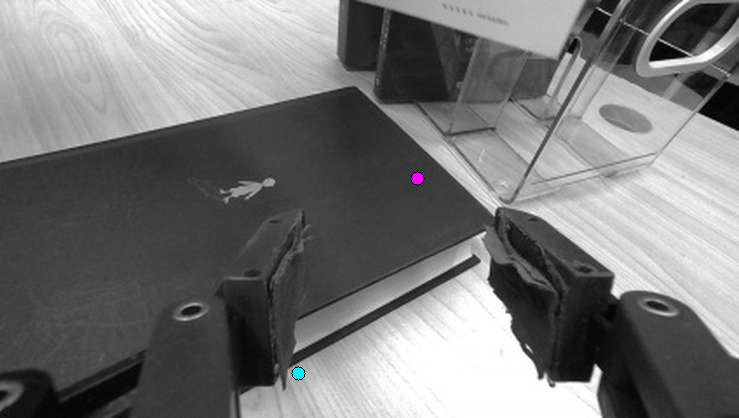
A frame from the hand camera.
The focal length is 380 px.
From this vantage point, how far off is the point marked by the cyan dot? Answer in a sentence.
In this image, the depth of the point marked by the cyan dot is roughly 16.8cm.

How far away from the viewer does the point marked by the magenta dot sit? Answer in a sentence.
Relative to the camera, the point marked by the magenta dot sits at a depth of 20.8cm.

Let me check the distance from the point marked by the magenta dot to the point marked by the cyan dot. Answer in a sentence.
The distance of the point marked by the magenta dot from the point marked by the cyan dot is about 11.5cm.

